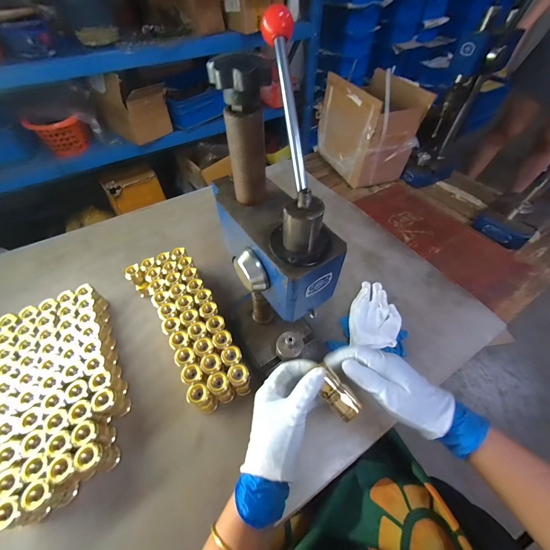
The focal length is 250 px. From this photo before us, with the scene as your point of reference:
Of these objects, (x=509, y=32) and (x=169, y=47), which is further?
(x=169, y=47)

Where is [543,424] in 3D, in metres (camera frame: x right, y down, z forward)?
(0.939, 0.523, 0.891)

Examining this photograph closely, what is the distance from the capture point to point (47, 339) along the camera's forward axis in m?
0.448

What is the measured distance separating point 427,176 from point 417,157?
0.072m

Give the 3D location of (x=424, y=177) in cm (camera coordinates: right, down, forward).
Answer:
(47.5, -31.1, 81.1)

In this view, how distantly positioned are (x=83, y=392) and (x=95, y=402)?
0.031 meters

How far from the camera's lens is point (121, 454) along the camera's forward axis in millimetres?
395

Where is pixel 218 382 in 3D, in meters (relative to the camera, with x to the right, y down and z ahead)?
(-0.088, 0.166, 0.395)

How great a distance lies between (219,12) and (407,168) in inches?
35.84

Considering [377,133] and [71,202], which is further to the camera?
[71,202]

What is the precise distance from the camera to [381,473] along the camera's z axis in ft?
1.363

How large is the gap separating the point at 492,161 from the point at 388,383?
1.711 metres

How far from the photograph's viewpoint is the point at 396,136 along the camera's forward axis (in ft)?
2.394

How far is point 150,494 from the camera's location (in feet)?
1.170

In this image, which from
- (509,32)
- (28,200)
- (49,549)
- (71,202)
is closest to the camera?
(49,549)

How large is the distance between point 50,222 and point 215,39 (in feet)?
3.740

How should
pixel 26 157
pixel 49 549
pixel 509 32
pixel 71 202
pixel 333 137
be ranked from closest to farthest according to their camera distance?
pixel 49 549
pixel 509 32
pixel 333 137
pixel 26 157
pixel 71 202

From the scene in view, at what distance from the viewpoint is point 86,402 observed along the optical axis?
0.387m

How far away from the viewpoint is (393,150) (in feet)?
2.427

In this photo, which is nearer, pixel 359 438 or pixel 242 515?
pixel 242 515

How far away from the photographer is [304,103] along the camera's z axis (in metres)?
1.325

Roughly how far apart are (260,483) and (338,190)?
2.533 ft

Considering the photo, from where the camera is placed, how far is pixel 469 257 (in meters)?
0.612
